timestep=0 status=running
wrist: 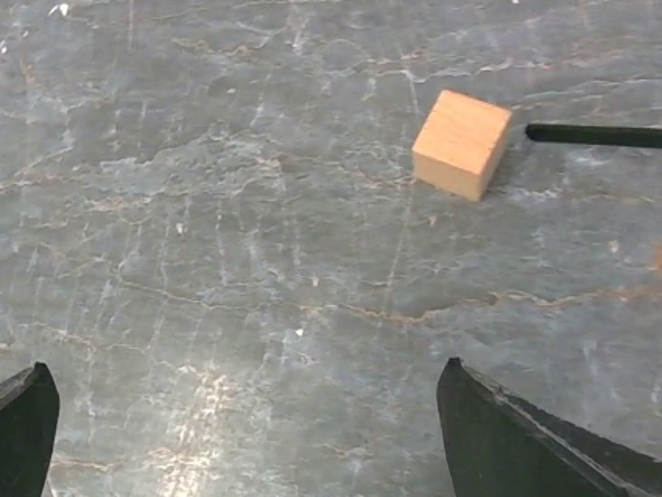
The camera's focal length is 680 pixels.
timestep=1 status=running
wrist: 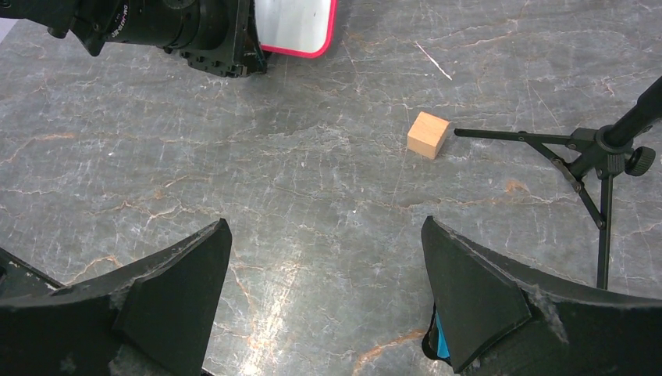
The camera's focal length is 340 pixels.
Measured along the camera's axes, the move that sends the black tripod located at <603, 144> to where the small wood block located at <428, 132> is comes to 0.102 meters left, 0.022 meters up and 0.079 meters forward.
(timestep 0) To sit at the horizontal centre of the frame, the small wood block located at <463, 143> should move left.
